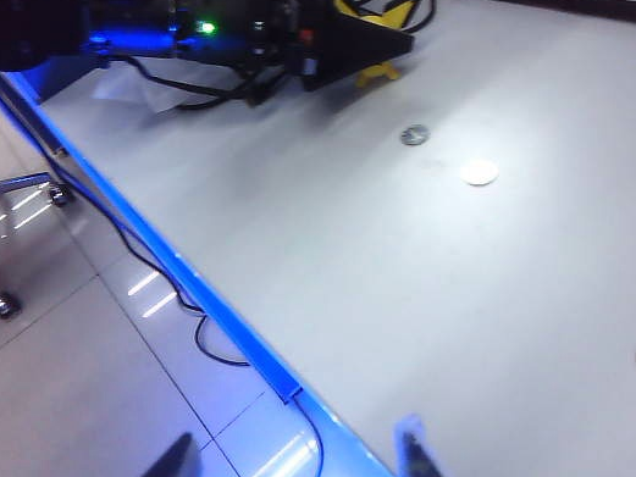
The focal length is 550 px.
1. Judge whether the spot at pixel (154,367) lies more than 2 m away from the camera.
nope
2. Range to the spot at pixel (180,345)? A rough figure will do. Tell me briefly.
The camera is separated from the spot at pixel (180,345) by 1.3 m.
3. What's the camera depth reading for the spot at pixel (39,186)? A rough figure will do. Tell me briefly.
The spot at pixel (39,186) has a depth from the camera of 1.8 m.
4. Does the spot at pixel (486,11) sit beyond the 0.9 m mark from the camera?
nope
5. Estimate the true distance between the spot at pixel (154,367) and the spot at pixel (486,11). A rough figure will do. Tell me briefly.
From the spot at pixel (154,367) to the spot at pixel (486,11) it is 1.1 m.
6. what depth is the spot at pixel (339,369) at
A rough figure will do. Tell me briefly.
The estimated depth of the spot at pixel (339,369) from the camera is 0.3 m.
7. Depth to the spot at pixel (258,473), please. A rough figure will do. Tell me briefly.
The distance from the camera to the spot at pixel (258,473) is 1.0 m.
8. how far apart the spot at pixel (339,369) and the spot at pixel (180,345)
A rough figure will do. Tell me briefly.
distance from the spot at pixel (339,369) to the spot at pixel (180,345) is roughly 1.0 m
